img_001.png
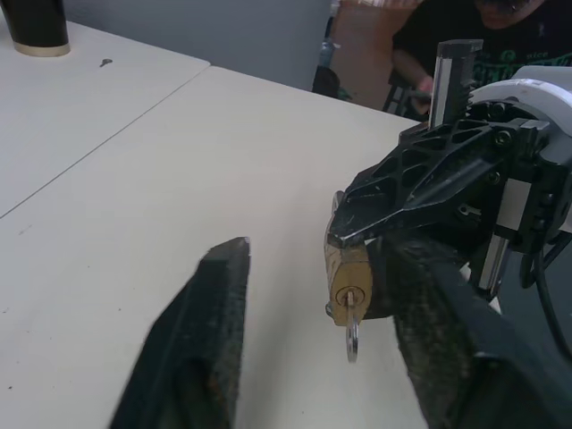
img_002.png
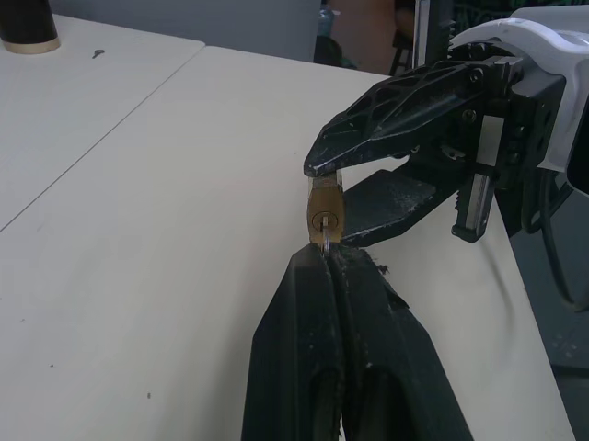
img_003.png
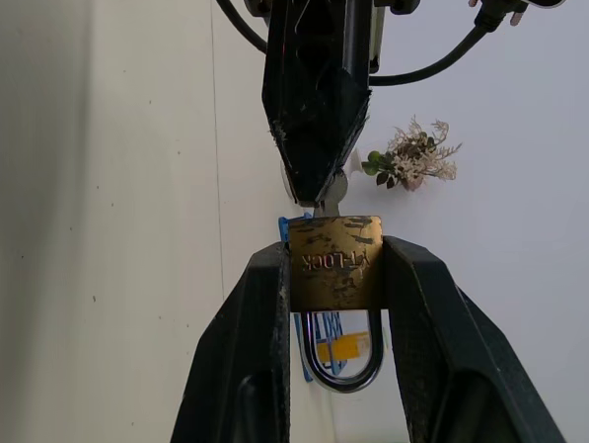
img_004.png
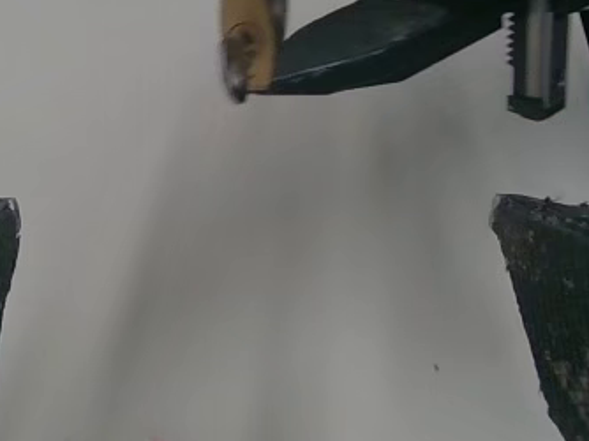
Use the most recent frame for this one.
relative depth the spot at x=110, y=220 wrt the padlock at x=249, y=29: 12.6 cm
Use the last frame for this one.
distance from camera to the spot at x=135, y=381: 22.1 cm
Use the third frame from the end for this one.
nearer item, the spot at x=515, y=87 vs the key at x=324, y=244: the key at x=324, y=244
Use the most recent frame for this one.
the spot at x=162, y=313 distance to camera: 23.7 cm
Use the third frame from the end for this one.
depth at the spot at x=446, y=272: 27.2 cm
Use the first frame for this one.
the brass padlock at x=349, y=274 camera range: 8.6 cm
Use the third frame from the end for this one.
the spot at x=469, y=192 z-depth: 14.6 cm
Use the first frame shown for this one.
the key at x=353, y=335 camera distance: 9.5 cm
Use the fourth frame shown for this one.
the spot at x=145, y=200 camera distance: 26.8 cm
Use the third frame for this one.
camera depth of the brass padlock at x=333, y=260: 9.6 cm
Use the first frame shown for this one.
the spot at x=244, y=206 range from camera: 31.1 cm
